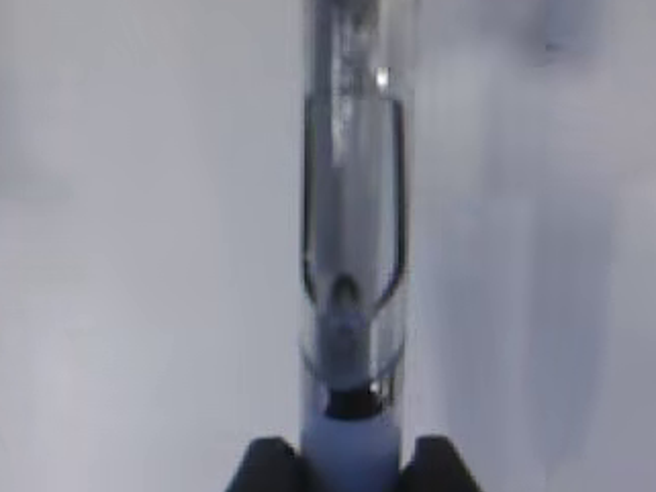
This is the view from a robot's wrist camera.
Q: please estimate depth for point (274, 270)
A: Approximately 17.3 cm.
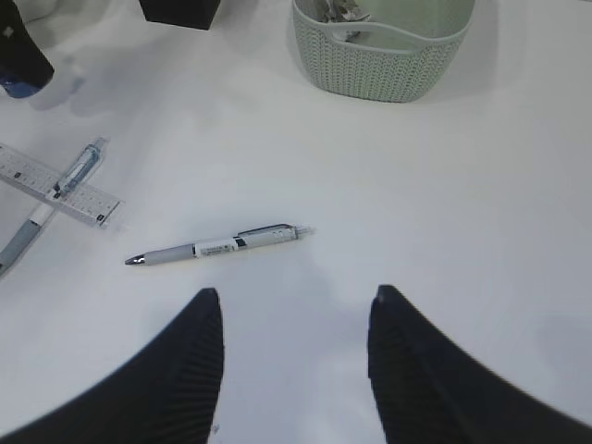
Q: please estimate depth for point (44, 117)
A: Approximately 44.0 cm.
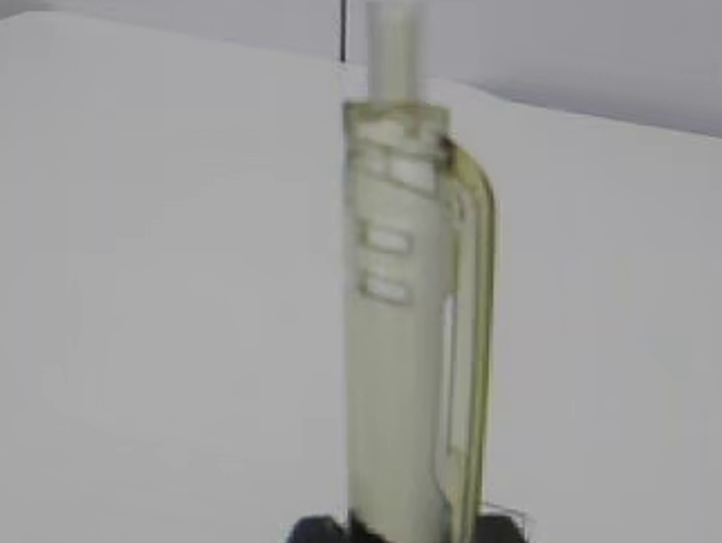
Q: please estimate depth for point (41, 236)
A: Approximately 58.4 cm.
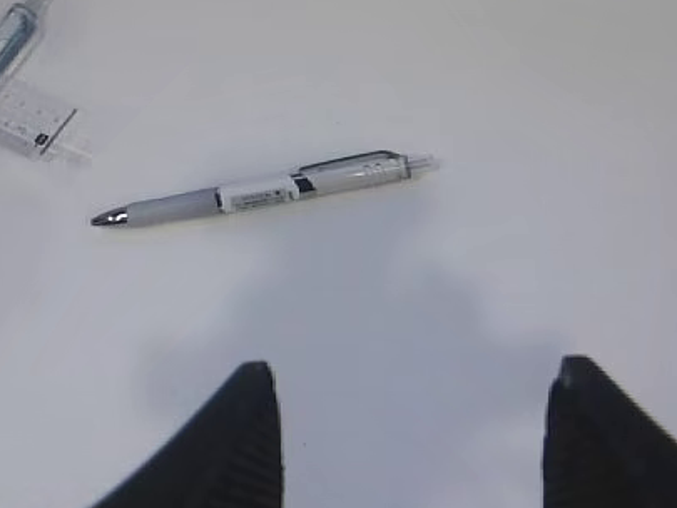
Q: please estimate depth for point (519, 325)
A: Approximately 33.8 cm.
